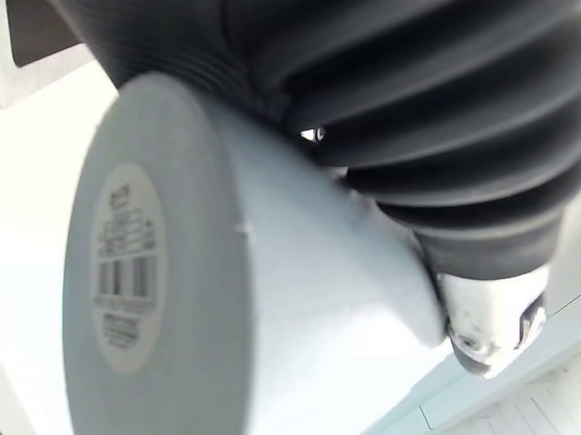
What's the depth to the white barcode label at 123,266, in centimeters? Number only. 6.8
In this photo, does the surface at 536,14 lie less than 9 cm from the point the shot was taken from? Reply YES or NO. YES.
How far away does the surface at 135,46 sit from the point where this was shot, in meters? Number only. 0.061
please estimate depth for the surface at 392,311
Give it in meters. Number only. 0.070
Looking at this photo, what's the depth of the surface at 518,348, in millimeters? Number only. 87
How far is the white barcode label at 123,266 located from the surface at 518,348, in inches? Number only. 4.7
